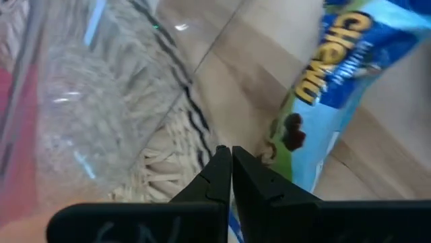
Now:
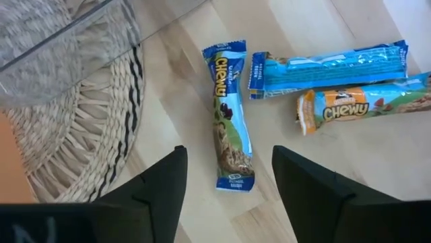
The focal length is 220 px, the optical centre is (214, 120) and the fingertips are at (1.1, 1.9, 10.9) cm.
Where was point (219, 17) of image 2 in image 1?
out of view
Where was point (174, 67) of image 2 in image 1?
[252, 96]
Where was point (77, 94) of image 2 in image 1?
[144, 170]
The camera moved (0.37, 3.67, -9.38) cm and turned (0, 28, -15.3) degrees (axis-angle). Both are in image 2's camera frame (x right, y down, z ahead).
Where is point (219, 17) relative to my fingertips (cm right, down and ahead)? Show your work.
Match in image 1: out of view, so can't triangulate
Depth by eye ≈ 20.1 cm
Right of the camera = (x − centre x) × depth ÷ focal length = (219 − 214) × 20.1 ÷ 220 = 0.5 cm
Down from the camera = (y − centre y) × depth ÷ focal length = (17 − 120) × 20.1 ÷ 220 = -9.4 cm
Offset = (right, down, depth) − fingertips = (0.5, -9.4, 20.1) − (1.1, 1.9, 10.9) = (-0.6, -11.3, 9.2) cm
Would closing now pinch that exact spot? no
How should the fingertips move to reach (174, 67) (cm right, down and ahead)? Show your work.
Match in image 1: (252, 96)
Lens distortion: small
With the camera's turn undone = (252, 96) rotated by (0, -28, 15.3) degrees = (148, 92)
Parallax in x = 148 − 174 = -26 px
Pixels from centre = 148 − 214 = -66 px
Depth = (focal length × move right − pixels from centre × move ahead) ÷ parallax = (220 × 0.37 − (-66) × (-9.38)) ÷ (-26) = (81.4 − 619.08) ÷ (-26) = -537.68 ÷ (-26) = 20.7 cm
Right of the camera = (x − centre x) × depth ÷ focal length = (174 − 214) × 20.7 ÷ 220 = -3.8 cm
Down from the camera = (y − centre y) × depth ÷ focal length = (67 − 120) × 20.7 ÷ 220 = -5.0 cm
Offset = (right, down, depth) − fingertips = (-3.8, -5.0, 20.7) − (1.1, 1.9, 10.9) = (-4.9, -6.9, 9.8) cm
Would closing now pinch that exact spot? no
